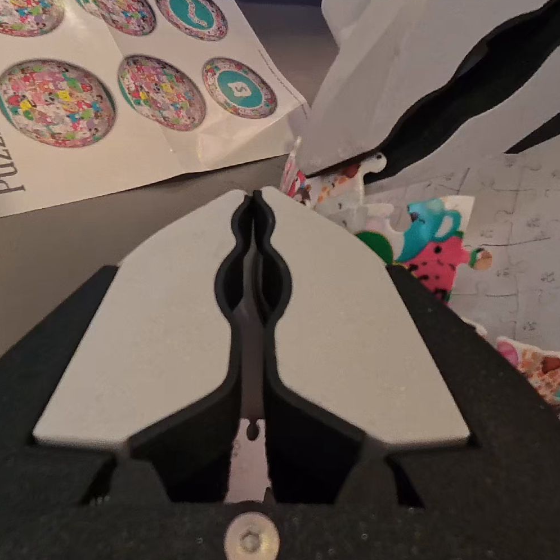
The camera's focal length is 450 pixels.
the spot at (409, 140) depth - 127 mm.
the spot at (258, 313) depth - 191 mm.
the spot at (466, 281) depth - 205 mm.
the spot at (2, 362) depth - 75 mm.
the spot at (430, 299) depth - 89 mm.
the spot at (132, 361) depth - 75 mm.
